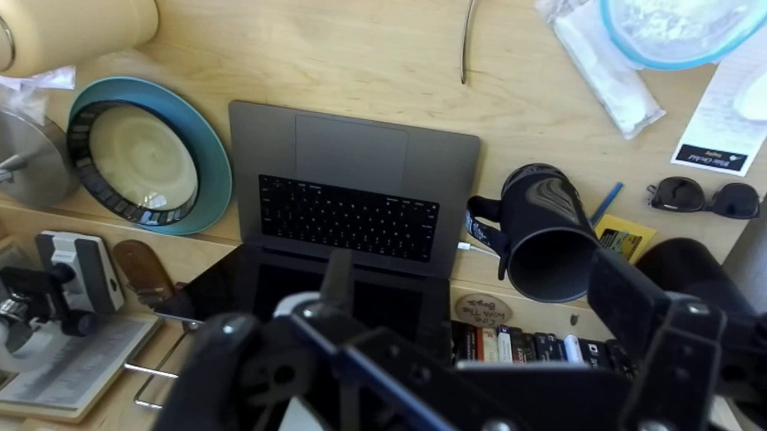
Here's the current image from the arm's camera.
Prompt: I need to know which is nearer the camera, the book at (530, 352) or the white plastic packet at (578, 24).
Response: white plastic packet

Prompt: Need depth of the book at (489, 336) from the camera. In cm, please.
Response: 75.1

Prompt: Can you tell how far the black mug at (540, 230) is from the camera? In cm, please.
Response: 45.4

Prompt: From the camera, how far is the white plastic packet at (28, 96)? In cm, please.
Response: 66.1

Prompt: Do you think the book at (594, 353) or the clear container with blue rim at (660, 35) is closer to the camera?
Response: clear container with blue rim

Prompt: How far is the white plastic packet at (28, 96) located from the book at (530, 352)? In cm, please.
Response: 87.7

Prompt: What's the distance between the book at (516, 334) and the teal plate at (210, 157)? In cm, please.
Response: 57.4

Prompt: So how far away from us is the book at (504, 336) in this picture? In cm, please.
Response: 74.7

